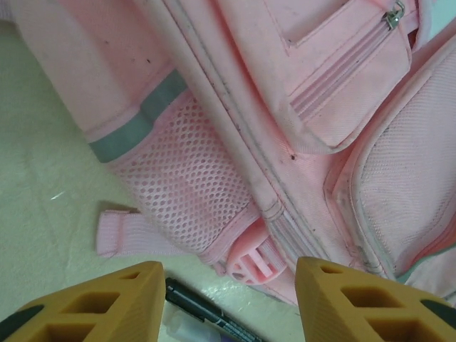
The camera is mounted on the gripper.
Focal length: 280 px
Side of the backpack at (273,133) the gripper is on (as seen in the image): left
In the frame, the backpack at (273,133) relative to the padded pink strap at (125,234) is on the right.
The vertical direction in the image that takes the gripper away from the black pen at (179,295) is up.
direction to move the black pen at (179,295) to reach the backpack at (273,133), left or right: right
